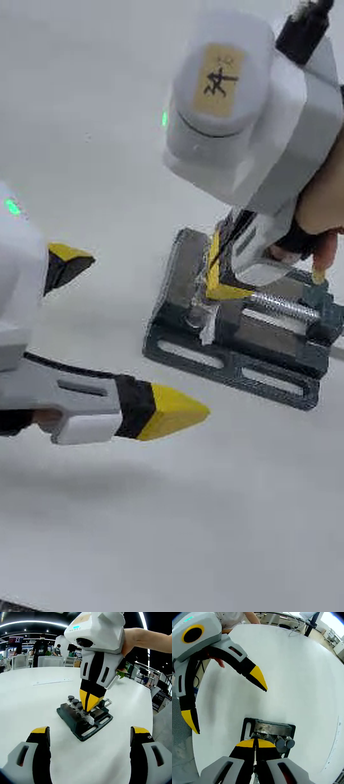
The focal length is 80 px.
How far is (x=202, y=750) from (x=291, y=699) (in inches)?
13.31

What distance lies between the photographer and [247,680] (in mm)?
210

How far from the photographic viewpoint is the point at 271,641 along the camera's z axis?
0.250m

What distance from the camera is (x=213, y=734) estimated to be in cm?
17.6

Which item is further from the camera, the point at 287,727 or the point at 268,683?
the point at 268,683

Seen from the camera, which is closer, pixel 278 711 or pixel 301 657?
pixel 278 711

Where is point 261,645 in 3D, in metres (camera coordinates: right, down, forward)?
(0.016, -0.206, 0.243)

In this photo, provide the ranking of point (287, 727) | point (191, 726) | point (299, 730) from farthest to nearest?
1. point (299, 730)
2. point (287, 727)
3. point (191, 726)

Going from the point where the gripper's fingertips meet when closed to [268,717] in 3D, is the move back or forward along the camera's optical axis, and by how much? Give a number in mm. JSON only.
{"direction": "forward", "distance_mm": 68}

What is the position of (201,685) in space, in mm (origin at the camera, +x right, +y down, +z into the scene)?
(-195, -47, 207)

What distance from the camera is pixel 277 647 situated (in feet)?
0.794

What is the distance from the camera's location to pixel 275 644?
0.247 metres

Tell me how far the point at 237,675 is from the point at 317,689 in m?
0.275

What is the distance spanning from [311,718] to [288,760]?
7.87 inches

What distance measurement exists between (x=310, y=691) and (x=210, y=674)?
1.120ft

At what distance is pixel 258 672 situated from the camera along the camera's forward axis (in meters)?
0.126

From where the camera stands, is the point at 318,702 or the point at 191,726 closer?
the point at 191,726

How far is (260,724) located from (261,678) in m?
0.085

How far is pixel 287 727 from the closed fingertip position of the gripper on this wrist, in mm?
70

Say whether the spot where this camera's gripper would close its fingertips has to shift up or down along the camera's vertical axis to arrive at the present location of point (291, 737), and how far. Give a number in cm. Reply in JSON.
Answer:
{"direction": "down", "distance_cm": 3.3}

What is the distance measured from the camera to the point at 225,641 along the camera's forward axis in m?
0.091

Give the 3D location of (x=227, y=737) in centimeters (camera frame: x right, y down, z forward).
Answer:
(-8.3, 10.7, 17.6)

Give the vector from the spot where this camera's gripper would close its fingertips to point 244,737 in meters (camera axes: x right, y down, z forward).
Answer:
(-0.031, 0.031, 0.053)

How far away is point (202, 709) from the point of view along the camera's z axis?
190 mm

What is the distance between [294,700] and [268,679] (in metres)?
0.095

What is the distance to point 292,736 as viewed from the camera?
17.0cm

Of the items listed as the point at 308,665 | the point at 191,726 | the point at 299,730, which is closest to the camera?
the point at 191,726
